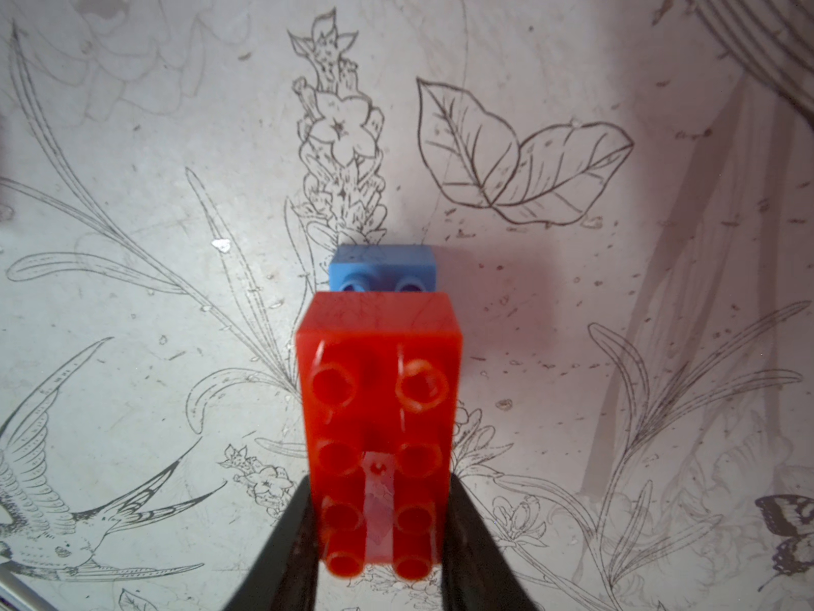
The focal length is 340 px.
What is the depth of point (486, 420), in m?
0.14
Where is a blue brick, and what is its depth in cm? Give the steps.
Position in the image: (365, 268)
Edge pixels: (329, 268), (435, 268)
Apparent span = 435 - 329 = 106 px
Physical span: about 3.3 cm
Depth = focal length * physical span / apparent span = 340 * 3.3 / 106 = 10.6 cm
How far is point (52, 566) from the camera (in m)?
0.19
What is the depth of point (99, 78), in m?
0.10
